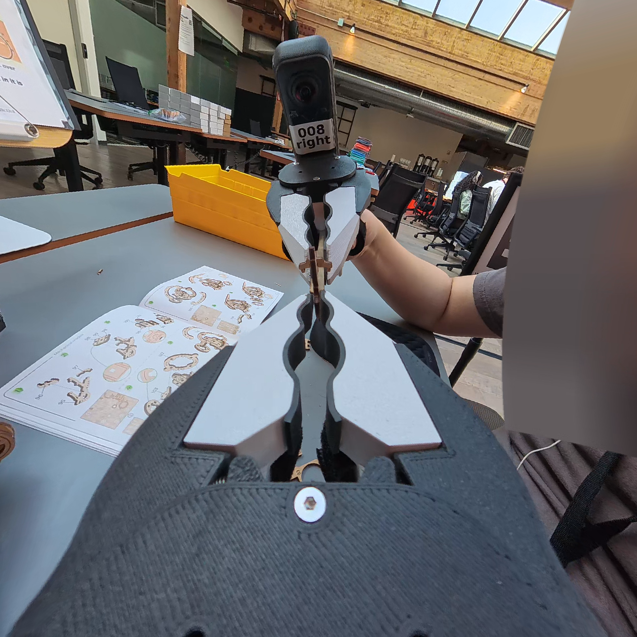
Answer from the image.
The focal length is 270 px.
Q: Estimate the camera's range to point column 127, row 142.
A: It's roughly 478 cm from the lens.
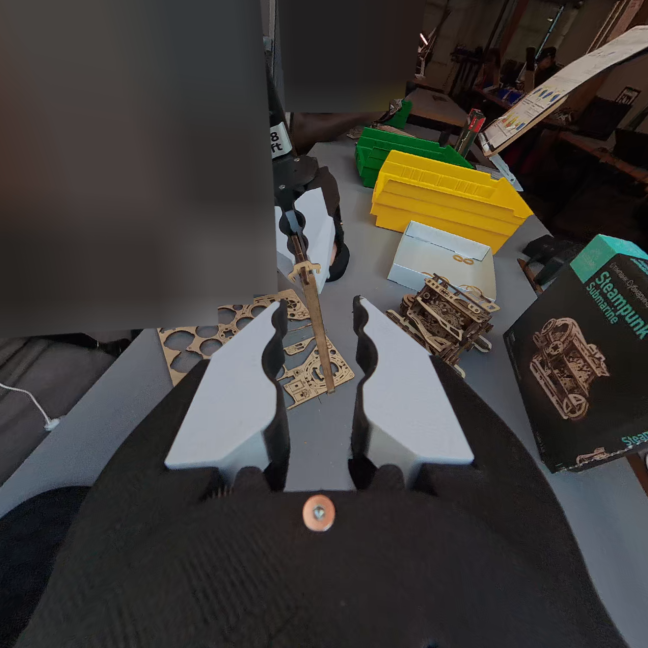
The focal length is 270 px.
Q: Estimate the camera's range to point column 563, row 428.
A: It's roughly 27 cm from the lens.
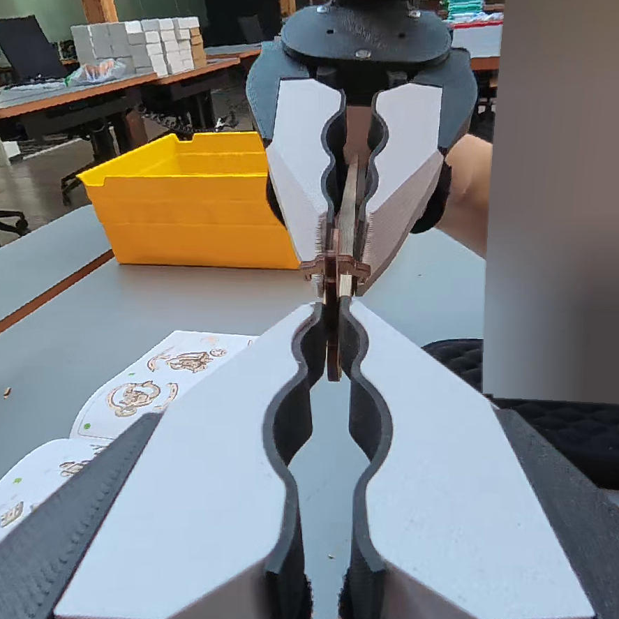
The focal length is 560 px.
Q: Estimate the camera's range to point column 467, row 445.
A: It's roughly 9 cm from the lens.
